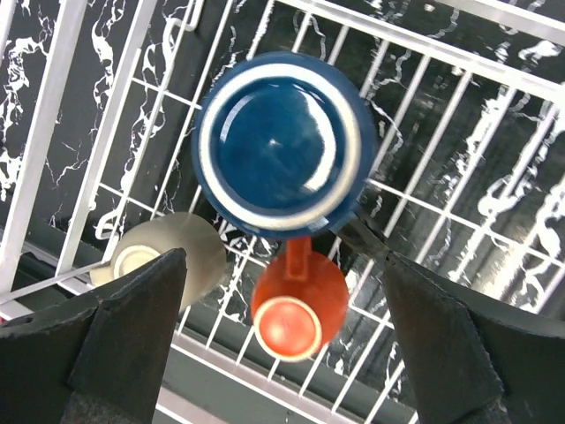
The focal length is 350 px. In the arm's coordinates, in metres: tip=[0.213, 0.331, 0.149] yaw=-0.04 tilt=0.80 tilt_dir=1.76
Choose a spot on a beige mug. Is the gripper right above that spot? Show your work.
Beige mug: pixel (185, 230)
Where the gripper would land: (306, 238)
Offset right in the picture ≈ -0.078 m
Offset up in the picture ≈ 0.003 m
Picture right, in the arm's axes = (cos(yaw), sin(yaw)) = (cos(-0.04), sin(-0.04)) = (0.999, -0.040)
Picture up, in the arm's axes = (-sin(yaw), cos(yaw)) = (0.040, 0.999)
Move = offset right × picture right + offset up × picture up = -0.078 × (0.999, -0.040) + 0.003 × (0.040, 0.999) = (-0.078, 0.006) m
Goal = tip + move = (0.213, 0.331) + (-0.078, 0.006) = (0.135, 0.337) m
Distance to move = √((-0.078)² + 0.006²) = 0.078 m
Lined up (within 0.02 m)? 0.078 ≥ 0.02, so no
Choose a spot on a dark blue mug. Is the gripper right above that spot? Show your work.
Dark blue mug: pixel (285, 136)
Where the gripper would land: (306, 238)
Offset right in the picture ≈ 0.001 m
Offset up in the picture ≈ 0.053 m
Picture right, in the arm's axes = (cos(yaw), sin(yaw)) = (cos(-0.04), sin(-0.04)) = (0.999, -0.040)
Picture up, in the arm's axes = (-sin(yaw), cos(yaw)) = (0.040, 0.999)
Move = offset right × picture right + offset up × picture up = 0.001 × (0.999, -0.040) + 0.053 × (0.040, 0.999) = (0.003, 0.053) m
Goal = tip + move = (0.213, 0.331) + (0.003, 0.053) = (0.216, 0.384) m
Distance to move = √(0.003² + 0.053²) = 0.053 m
Lined up (within 0.02 m)? 0.053 ≥ 0.02, so no
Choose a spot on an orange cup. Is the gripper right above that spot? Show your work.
Orange cup: pixel (301, 296)
Where the gripper would land: (306, 238)
Offset right in the picture ≈ 0.001 m
Offset up in the picture ≈ -0.029 m
Picture right, in the arm's axes = (cos(yaw), sin(yaw)) = (cos(-0.04), sin(-0.04)) = (0.999, -0.040)
Picture up, in the arm's axes = (-sin(yaw), cos(yaw)) = (0.040, 0.999)
Move = offset right × picture right + offset up × picture up = 0.001 × (0.999, -0.040) + (-0.029) × (0.040, 0.999) = (0.000, -0.029) m
Goal = tip + move = (0.213, 0.331) + (0.000, -0.029) = (0.213, 0.302) m
Distance to move = √(0.000² + (-0.029)²) = 0.029 m
Lined up (within 0.02 m)? 0.029 ≥ 0.02, so no
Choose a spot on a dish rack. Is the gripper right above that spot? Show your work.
Dish rack: pixel (468, 65)
Where the gripper would land: (306, 238)
Offset right in the picture ≈ 0.092 m
Offset up in the picture ≈ 0.101 m
Picture right, in the arm's axes = (cos(yaw), sin(yaw)) = (cos(-0.04), sin(-0.04)) = (0.999, -0.040)
Picture up, in the arm's axes = (-sin(yaw), cos(yaw)) = (0.040, 0.999)
Move = offset right × picture right + offset up × picture up = 0.092 × (0.999, -0.040) + 0.101 × (0.040, 0.999) = (0.096, 0.097) m
Goal = tip + move = (0.213, 0.331) + (0.096, 0.097) = (0.309, 0.428) m
Distance to move = √(0.096² + 0.097²) = 0.136 m
Lined up (within 0.02 m)? 0.136 ≥ 0.02, so no
